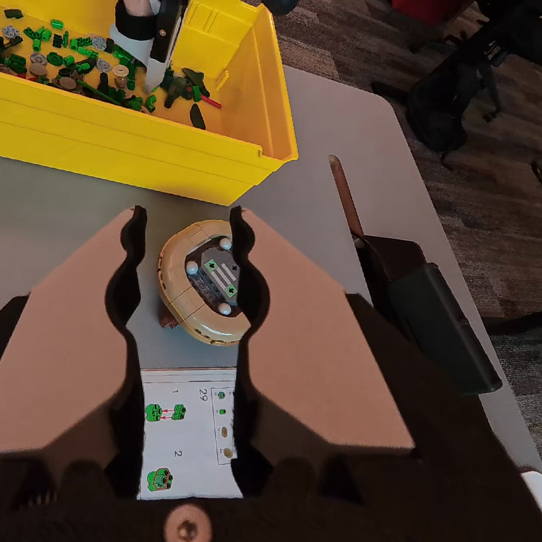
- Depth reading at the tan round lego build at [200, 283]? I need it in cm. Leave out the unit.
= 30.8
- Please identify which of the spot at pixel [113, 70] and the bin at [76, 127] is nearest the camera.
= bin at [76, 127]
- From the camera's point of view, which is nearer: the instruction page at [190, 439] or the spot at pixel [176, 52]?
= instruction page at [190, 439]
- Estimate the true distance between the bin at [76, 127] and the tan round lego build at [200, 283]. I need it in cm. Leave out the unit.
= 14.9
